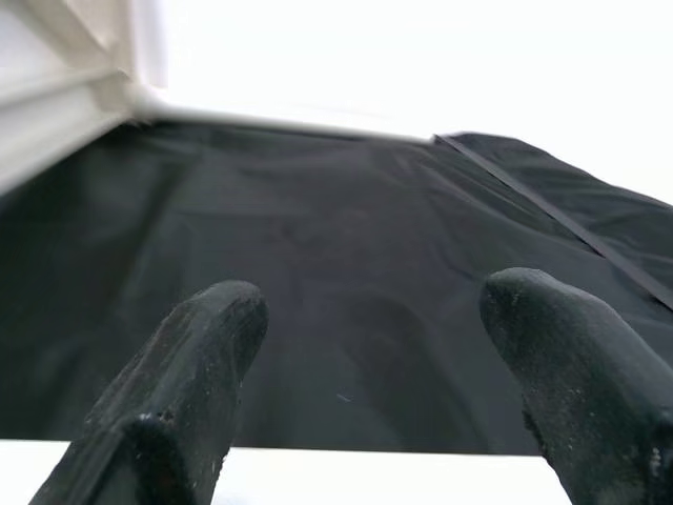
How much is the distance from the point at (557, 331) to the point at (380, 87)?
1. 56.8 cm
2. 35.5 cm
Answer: 1
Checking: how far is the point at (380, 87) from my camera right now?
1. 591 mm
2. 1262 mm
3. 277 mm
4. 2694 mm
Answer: 1
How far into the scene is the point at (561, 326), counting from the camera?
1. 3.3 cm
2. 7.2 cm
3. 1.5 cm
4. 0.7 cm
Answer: 2
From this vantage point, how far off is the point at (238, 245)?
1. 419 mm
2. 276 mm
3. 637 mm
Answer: 2
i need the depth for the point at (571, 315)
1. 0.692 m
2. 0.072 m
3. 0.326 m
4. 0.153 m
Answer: 2
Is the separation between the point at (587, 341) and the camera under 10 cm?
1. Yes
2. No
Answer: 1
